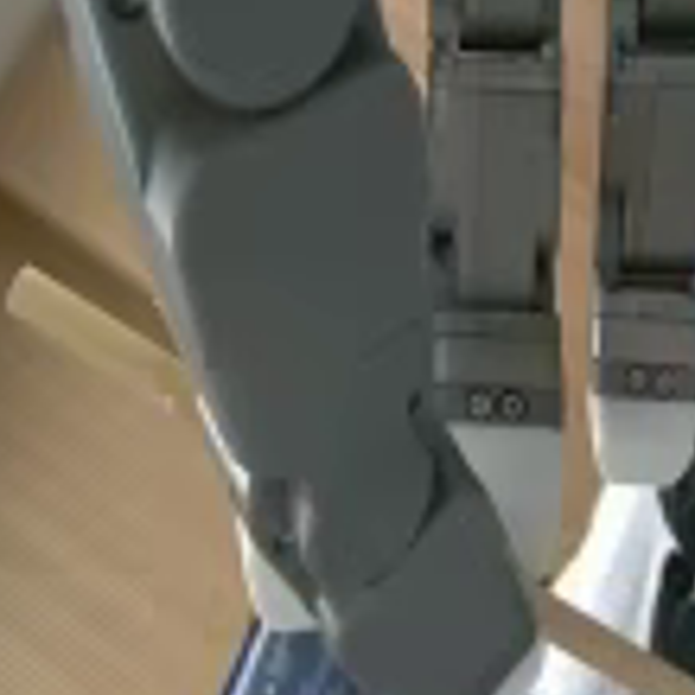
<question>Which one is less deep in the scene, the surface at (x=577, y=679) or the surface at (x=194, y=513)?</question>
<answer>The surface at (x=577, y=679).</answer>
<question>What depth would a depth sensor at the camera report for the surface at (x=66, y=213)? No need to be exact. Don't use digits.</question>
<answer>Nine feet.</answer>
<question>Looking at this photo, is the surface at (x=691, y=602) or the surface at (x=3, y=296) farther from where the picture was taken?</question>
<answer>The surface at (x=3, y=296).</answer>
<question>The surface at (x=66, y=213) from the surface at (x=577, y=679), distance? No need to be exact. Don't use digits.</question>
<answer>Seven feet.</answer>
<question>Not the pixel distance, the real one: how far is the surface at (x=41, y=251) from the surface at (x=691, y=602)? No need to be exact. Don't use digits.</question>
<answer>Eight feet.</answer>
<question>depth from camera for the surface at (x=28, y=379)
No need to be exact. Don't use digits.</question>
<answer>Nine feet.</answer>
